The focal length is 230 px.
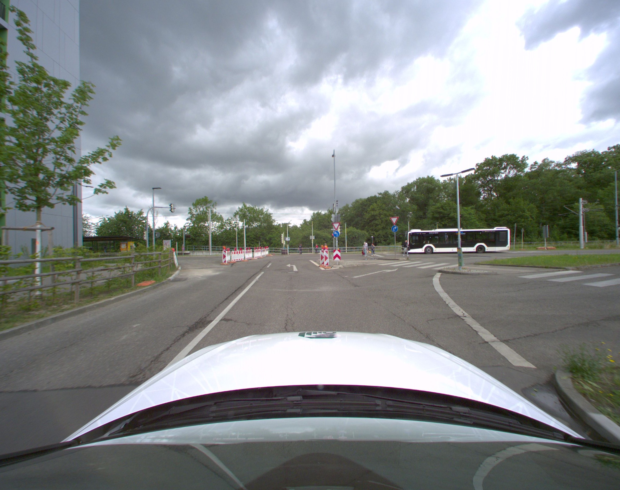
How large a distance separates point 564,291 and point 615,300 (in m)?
1.18

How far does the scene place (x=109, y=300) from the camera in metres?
6.11

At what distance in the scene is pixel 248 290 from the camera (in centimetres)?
806

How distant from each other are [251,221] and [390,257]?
39645 millimetres

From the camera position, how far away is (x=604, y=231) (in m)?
47.1

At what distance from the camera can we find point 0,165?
5742 mm

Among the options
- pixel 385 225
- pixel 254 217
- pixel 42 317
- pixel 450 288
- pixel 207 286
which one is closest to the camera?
pixel 42 317

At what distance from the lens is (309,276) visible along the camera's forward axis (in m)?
11.4

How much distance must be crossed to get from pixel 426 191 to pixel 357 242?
35721 mm

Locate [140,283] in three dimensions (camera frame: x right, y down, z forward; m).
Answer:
(-6.80, 1.52, 9.06)

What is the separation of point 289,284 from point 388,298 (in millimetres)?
4134

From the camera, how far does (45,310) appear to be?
5057 mm

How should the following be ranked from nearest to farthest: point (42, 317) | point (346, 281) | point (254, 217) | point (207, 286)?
point (42, 317) → point (207, 286) → point (346, 281) → point (254, 217)

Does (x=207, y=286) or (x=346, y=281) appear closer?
(x=207, y=286)

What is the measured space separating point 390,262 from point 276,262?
32.7ft

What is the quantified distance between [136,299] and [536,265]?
62.8 ft

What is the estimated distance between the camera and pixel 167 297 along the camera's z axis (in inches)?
279

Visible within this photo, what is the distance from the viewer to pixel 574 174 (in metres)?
63.6

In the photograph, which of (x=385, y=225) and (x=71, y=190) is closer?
(x=71, y=190)

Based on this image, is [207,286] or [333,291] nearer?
[333,291]

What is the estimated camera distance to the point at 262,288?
838 centimetres

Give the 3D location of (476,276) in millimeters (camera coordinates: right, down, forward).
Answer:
(7401, 1507, 10614)

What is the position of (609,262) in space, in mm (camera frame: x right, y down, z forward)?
(17676, 1138, 13905)
